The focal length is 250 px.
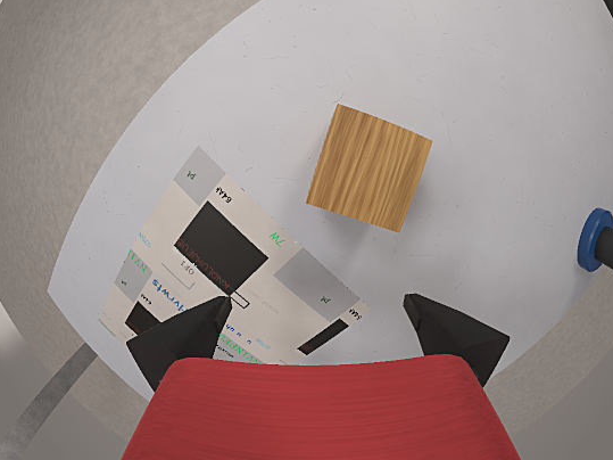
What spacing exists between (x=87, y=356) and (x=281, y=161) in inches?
64.80

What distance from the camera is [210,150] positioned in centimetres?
18.7

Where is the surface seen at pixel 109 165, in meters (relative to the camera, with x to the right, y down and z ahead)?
(-0.195, -0.062, 0.193)

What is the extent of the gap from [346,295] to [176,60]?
3.897 ft

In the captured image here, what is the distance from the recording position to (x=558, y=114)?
0.495ft

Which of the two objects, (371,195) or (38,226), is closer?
(371,195)

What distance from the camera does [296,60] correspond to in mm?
162

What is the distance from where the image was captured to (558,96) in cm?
14.4

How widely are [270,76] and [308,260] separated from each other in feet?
0.495

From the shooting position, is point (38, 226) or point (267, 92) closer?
point (267, 92)

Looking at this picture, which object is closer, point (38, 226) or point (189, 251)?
point (189, 251)

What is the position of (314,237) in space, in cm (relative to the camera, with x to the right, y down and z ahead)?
(0.6, 0.6, 20.5)

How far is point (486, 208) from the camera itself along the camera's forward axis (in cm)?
19.0

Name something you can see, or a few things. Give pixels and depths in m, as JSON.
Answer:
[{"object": "block", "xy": [367, 169], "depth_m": 0.131}]

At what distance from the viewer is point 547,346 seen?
4.249ft

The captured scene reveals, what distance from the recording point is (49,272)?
1.282 metres

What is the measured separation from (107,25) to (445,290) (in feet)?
5.871

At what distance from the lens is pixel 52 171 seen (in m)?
1.024
